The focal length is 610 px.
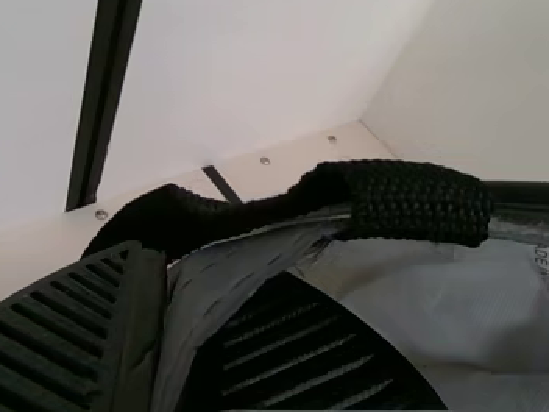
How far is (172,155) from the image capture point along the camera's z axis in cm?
72.8

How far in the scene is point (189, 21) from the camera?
57.4 cm

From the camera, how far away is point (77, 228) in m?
0.669

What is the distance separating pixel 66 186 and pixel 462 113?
0.540 m

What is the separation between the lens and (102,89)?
564 millimetres

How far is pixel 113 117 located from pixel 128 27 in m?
0.109

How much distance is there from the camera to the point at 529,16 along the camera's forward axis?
77.0 cm

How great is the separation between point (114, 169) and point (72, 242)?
0.308 feet

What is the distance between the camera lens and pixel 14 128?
0.529 m

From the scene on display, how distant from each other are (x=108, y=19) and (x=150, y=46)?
6.4 centimetres

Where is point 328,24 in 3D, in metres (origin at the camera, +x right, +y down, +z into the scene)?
(0.063, -0.217, 0.736)

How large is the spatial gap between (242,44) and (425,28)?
33.7cm

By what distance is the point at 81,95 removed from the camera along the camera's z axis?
0.555m

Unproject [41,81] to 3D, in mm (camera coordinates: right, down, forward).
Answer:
(-202, -107, 509)

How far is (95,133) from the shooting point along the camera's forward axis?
1.977 ft

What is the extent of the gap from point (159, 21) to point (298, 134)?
15.04 inches

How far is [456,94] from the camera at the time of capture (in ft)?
2.825

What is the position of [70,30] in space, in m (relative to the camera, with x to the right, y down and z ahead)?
(-0.168, -0.145, 0.489)
